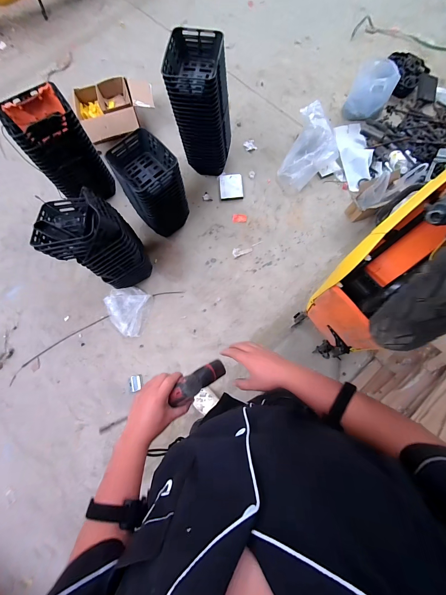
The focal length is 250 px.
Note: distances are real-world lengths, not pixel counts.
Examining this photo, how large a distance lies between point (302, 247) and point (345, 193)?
0.552 meters

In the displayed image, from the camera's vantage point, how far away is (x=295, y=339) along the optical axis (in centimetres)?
168.7

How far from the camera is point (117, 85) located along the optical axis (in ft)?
7.044

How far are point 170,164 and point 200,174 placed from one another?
2.300 ft

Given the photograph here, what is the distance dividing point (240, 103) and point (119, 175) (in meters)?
1.607

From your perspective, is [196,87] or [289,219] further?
[289,219]

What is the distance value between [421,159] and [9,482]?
3.454 metres

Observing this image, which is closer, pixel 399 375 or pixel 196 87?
pixel 196 87

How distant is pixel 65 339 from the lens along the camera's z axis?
1.660 m

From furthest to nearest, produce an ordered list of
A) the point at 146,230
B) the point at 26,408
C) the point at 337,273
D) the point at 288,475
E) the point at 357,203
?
the point at 146,230 > the point at 357,203 > the point at 26,408 > the point at 337,273 > the point at 288,475

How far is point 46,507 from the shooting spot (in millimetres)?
1383

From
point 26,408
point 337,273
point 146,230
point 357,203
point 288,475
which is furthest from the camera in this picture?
point 146,230

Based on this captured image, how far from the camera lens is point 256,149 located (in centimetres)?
208.6

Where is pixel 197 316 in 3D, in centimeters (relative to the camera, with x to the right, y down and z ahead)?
(-16.7, 12.4, 167.5)

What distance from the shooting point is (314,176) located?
1976mm

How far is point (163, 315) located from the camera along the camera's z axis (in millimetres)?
1679

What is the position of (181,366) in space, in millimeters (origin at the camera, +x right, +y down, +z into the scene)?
(-258, 427, 1569)

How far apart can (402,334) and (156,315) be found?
1527 millimetres

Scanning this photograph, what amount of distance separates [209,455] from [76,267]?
5.772 ft

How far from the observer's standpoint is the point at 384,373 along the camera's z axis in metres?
1.575

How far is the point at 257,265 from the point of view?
5.856 ft

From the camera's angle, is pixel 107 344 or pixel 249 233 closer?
pixel 107 344

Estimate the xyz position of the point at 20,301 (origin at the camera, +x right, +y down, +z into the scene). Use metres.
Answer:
(-1.393, 0.030, 1.735)
